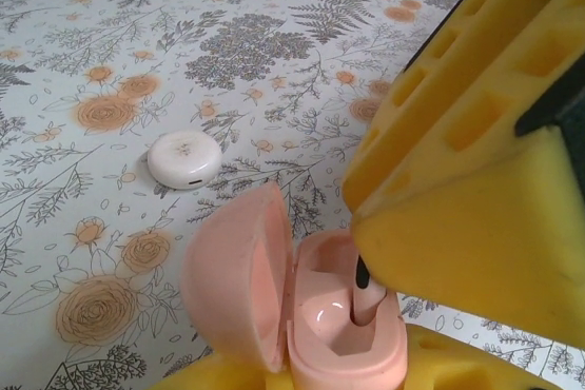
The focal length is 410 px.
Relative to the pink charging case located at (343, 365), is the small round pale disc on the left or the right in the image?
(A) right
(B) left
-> B
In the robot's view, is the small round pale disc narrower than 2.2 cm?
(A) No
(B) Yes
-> A
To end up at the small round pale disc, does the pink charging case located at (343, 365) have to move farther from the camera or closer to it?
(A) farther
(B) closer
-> A
